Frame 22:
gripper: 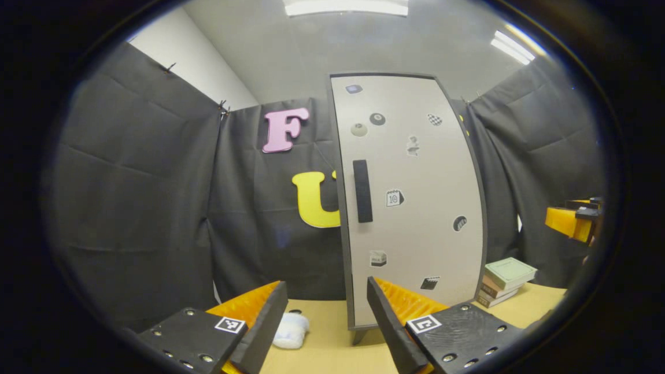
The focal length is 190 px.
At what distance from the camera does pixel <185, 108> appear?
approximately 761 mm
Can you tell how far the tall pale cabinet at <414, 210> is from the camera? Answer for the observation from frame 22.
approximately 412 mm
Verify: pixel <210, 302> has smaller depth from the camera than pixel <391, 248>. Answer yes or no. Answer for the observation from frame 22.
no
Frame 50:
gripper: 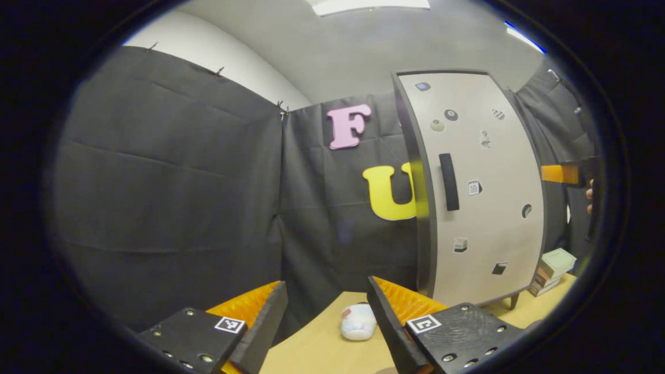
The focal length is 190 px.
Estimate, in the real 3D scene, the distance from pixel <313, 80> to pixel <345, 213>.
approximately 2366 mm
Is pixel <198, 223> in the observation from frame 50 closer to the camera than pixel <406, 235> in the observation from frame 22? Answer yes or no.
no
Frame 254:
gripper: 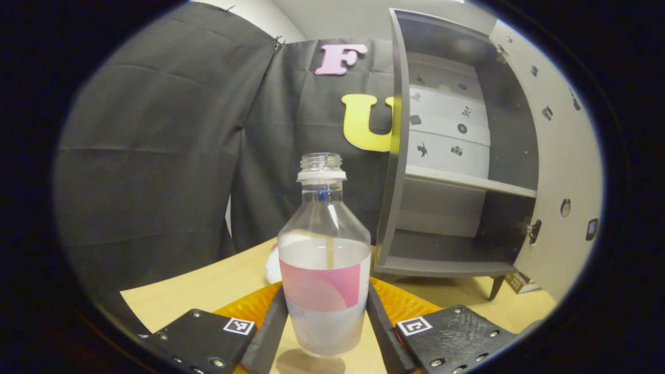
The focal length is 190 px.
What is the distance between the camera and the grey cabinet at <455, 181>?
approximately 287 mm
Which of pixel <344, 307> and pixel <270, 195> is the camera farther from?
pixel <270, 195>
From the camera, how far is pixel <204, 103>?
approximately 637 mm
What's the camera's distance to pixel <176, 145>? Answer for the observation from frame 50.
approximately 559 mm
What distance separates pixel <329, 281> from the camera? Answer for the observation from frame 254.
approximately 89 mm
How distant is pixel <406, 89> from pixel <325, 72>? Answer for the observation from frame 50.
approximately 2212 mm
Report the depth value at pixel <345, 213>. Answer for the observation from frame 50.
approximately 1009 mm
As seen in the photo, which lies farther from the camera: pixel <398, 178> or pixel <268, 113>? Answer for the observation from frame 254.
pixel <268, 113>
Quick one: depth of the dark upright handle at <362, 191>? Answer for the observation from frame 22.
approximately 433 mm
